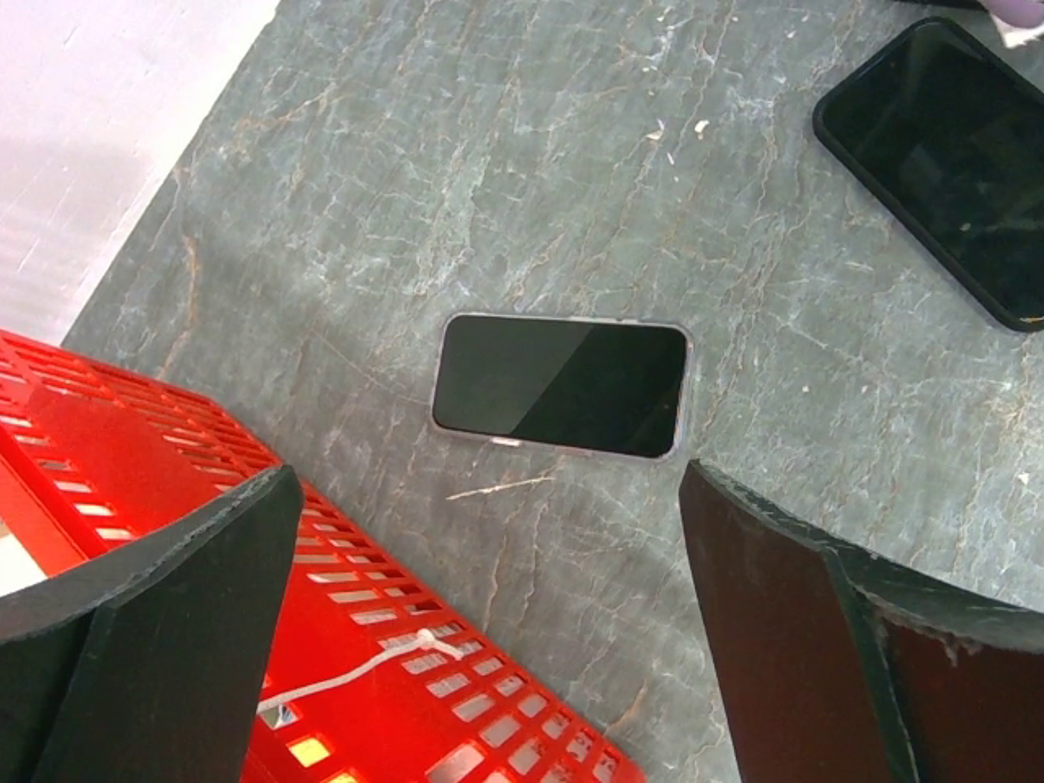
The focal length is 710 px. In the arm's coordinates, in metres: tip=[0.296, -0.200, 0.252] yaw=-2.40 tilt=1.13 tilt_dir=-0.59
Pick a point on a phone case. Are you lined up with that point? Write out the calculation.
Phone case: pixel (1028, 325)
Spot straight below the gripper: (700, 511)
Gap right in the picture ≈ 0.147 m
Gap up in the picture ≈ 0.078 m
Picture right, in the arm's axes = (cos(yaw), sin(yaw)) = (cos(-2.40), sin(-2.40)) = (-0.737, -0.675)
Picture up, in the arm's axes = (-sin(yaw), cos(yaw)) = (0.675, -0.737)
Move = gap right × picture right + gap up × picture up = 0.147 × (-0.737, -0.675) + 0.078 × (0.675, -0.737) = (-0.056, -0.157) m
Target = tip + move = (0.296, -0.200) + (-0.056, -0.157) = (0.240, -0.357) m
Distance to move = √((-0.056)² + (-0.157)²) = 0.167 m
Lined up (within 0.02 m)? 0.167 ≥ 0.02, so no
